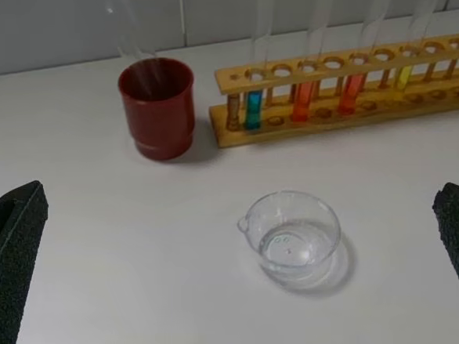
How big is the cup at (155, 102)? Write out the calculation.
True size ≈ 11.0 cm
Edge pixels: (154, 58), (158, 160)
Size in pixels = √((158 − 154)² + (160 − 58)²) = 102 px
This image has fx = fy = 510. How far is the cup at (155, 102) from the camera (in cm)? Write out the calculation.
Depth = focal length × true size / size in pixels = 510 × 11.0 / 102 = 55.0 cm
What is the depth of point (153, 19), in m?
0.696
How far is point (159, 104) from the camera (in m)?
0.513
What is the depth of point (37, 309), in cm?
46.1
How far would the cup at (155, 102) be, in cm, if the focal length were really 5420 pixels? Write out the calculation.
Depth = focal length × true size / size in pixels = 5420 × 11.0 / 102 = 584.5 cm
